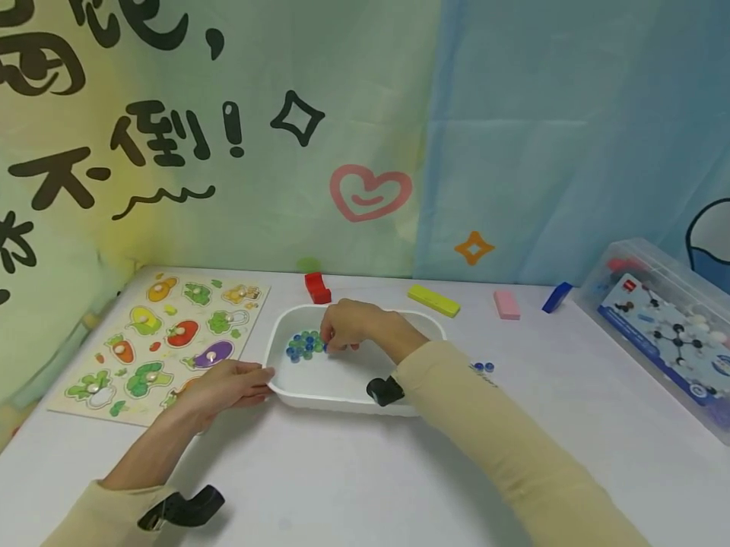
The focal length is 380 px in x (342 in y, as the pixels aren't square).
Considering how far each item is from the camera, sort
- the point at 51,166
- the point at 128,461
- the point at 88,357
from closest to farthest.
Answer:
the point at 128,461 → the point at 51,166 → the point at 88,357

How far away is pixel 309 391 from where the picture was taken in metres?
0.511

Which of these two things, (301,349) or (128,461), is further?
(301,349)

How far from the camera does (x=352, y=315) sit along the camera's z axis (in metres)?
0.474

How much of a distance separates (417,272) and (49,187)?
565mm

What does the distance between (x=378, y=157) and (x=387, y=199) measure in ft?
0.244

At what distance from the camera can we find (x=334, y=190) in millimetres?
559

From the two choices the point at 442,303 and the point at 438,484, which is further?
the point at 442,303

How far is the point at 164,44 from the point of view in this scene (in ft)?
1.376

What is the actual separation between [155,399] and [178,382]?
3.5 centimetres

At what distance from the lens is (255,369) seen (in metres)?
0.458

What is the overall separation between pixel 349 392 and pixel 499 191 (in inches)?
14.91

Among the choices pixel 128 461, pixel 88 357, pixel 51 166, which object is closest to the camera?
pixel 128 461

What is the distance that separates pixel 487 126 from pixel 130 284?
25.11 inches

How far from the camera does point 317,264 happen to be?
69.5 centimetres

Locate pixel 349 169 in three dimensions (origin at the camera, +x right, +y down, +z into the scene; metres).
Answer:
(-0.022, -0.165, 0.532)

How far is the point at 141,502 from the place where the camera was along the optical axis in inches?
12.71

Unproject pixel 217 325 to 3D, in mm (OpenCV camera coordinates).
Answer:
(-237, 92, 589)

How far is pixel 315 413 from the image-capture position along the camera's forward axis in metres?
0.494

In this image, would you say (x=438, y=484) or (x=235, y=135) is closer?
(x=438, y=484)

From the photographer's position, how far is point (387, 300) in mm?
650

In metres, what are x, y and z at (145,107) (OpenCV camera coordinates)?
(-0.291, -0.244, 0.480)

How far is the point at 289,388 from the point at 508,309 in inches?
15.27
